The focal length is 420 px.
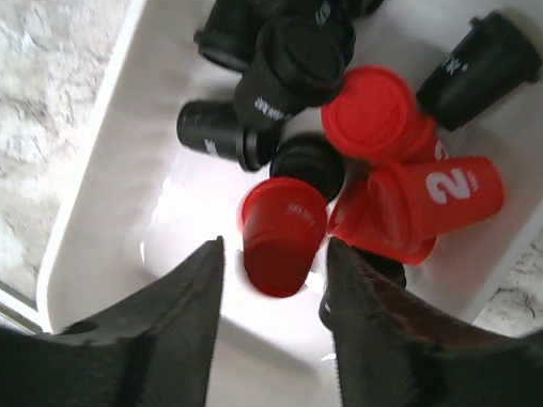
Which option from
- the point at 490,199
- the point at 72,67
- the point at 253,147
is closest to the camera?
the point at 490,199

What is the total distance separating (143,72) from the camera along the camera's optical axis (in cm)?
17.2

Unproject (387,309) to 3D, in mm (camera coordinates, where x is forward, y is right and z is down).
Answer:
(84, 23, 21)

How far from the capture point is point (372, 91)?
0.160m

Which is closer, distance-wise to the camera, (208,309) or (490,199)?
(208,309)

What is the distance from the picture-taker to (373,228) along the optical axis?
0.591 feet

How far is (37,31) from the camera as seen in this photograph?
23.0 cm

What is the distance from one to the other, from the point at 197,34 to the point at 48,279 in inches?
4.91

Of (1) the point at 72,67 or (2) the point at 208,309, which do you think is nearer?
(2) the point at 208,309

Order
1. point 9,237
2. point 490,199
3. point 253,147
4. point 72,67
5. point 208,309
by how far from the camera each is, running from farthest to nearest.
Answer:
1. point 9,237
2. point 72,67
3. point 253,147
4. point 490,199
5. point 208,309

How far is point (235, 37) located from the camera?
0.175 meters

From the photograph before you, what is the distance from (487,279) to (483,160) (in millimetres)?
44

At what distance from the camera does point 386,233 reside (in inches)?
6.57

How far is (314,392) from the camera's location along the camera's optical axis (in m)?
0.233

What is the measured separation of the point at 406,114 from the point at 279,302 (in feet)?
0.426

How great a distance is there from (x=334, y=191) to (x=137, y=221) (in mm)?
117

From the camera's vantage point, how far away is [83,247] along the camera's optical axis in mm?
199

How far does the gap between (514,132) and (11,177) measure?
0.904ft

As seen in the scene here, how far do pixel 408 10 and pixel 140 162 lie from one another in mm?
146

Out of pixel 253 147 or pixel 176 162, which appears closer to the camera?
pixel 253 147

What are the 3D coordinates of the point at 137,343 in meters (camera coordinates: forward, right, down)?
(0.061, -0.019, 0.020)

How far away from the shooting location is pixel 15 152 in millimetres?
251

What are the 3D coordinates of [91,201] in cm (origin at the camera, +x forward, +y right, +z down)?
(18.7, -8.0, -0.1)
